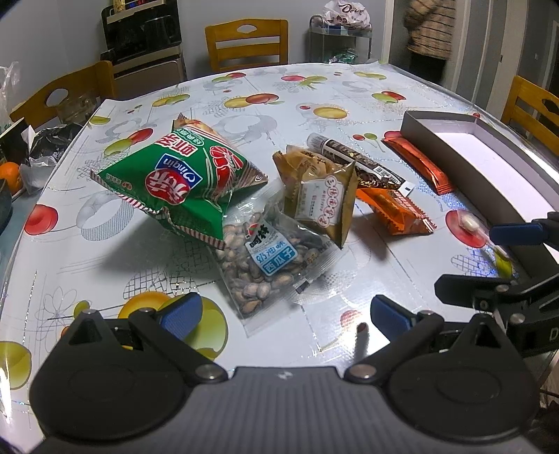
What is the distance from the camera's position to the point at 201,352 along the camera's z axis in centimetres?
15.2

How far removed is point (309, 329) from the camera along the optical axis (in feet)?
0.535

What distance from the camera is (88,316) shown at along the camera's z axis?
0.074 metres

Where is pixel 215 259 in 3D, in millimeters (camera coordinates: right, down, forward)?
(-51, 20, 189)

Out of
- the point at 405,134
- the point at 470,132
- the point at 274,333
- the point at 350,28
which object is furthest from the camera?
the point at 350,28

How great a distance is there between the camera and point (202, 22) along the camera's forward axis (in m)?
1.014

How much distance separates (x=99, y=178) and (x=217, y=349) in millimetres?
146

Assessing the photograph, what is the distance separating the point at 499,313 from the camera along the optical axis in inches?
3.49

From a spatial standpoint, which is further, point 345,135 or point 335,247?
point 345,135

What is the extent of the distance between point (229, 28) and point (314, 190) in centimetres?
133.6

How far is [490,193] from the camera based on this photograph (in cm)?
21.1

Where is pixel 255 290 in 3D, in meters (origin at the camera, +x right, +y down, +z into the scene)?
(-0.019, 0.039, 0.171)

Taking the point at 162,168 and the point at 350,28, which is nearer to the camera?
the point at 162,168

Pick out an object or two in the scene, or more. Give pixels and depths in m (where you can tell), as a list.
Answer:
- dark tube [360, 162]
- brown packet [320, 194]: 0.173 m
- counter [349, 94]: 0.457 m
- puffy green snack bag [182, 182]: 0.167 m
- orange bar [418, 164]: 0.277 m
- grey box [489, 157]: 0.311 m

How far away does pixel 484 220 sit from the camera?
0.737 ft

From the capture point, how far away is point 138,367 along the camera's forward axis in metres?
0.054

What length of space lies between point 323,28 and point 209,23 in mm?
619

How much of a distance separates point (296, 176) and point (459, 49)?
2.523 meters
